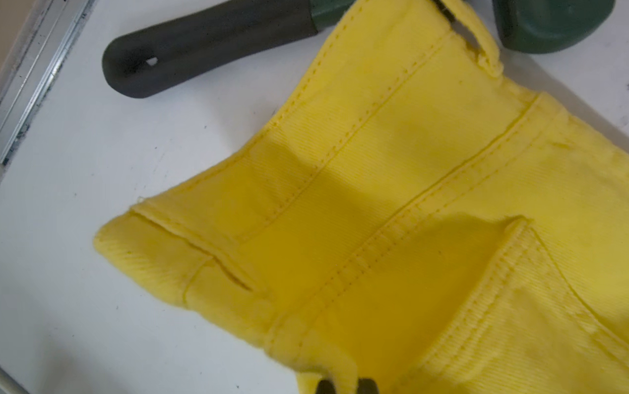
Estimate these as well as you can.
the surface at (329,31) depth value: 153 mm
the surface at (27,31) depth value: 236 mm
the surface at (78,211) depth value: 196 mm
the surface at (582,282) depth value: 127 mm
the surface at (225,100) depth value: 169 mm
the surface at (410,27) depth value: 132 mm
